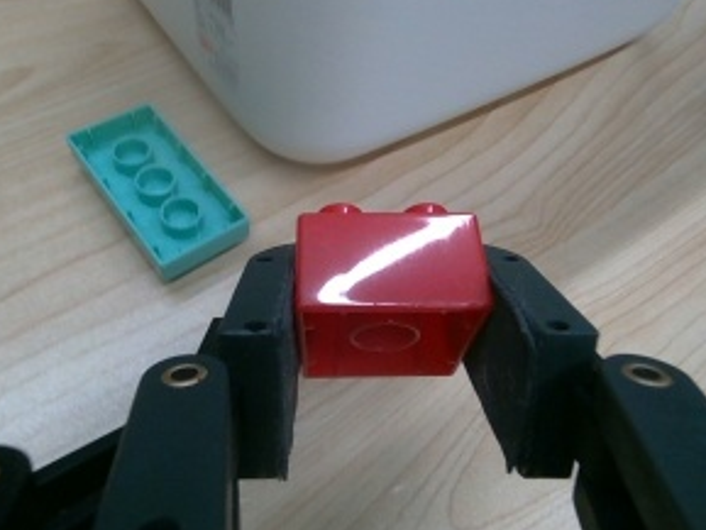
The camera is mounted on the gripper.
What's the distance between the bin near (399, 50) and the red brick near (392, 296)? 3.9 inches
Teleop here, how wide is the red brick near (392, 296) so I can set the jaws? 1.3 inches
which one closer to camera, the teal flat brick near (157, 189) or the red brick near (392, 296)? the red brick
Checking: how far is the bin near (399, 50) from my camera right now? 6.2 inches
